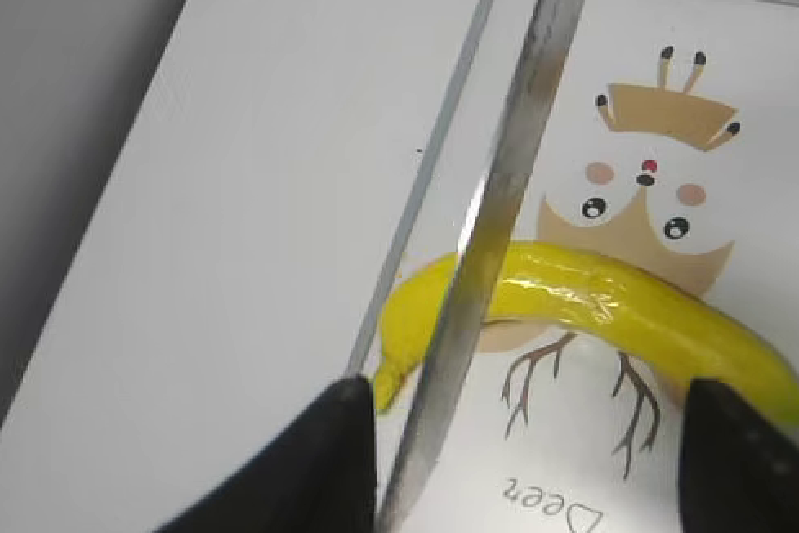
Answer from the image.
Q: How close are the fingertips to the banana at column 584, row 291, distance-wise? Roughly is fine.
A: 0.21 m
